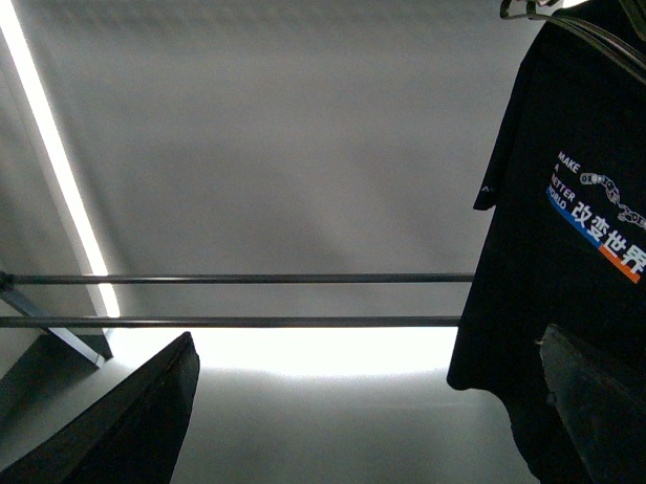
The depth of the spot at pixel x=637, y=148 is 50 centimetres.
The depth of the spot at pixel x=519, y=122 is 66 centimetres.
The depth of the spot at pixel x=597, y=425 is 8 centimetres.
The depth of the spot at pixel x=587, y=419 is 8 centimetres.
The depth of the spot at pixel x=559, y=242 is 64 centimetres.
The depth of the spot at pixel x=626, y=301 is 53 centimetres.
